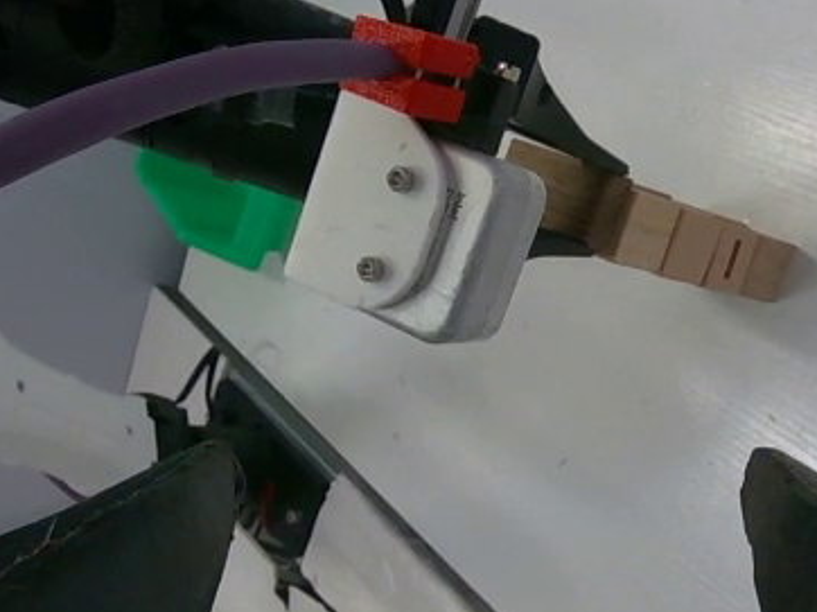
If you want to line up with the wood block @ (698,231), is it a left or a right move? right
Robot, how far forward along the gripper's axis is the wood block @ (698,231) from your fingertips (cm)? 19.8 centimeters
